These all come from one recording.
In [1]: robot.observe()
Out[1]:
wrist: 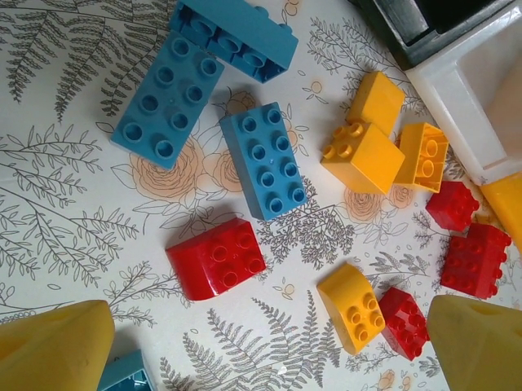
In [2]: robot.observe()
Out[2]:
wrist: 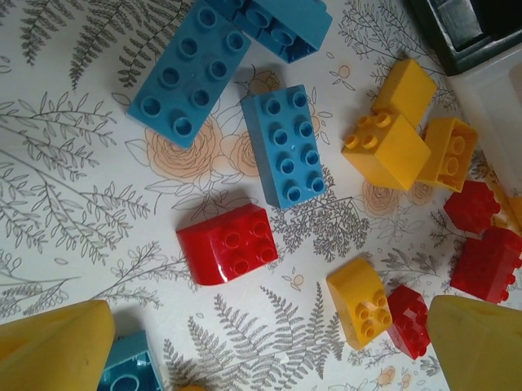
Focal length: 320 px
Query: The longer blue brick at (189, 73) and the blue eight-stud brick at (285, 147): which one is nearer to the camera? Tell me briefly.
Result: The longer blue brick, it seems.
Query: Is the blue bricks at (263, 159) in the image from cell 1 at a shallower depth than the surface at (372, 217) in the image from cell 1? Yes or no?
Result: yes
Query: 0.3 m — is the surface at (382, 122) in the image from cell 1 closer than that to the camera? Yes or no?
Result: yes
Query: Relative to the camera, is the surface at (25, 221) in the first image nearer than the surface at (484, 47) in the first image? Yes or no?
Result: yes
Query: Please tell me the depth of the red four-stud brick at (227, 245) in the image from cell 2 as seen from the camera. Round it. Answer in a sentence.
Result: It's 0.16 m away.
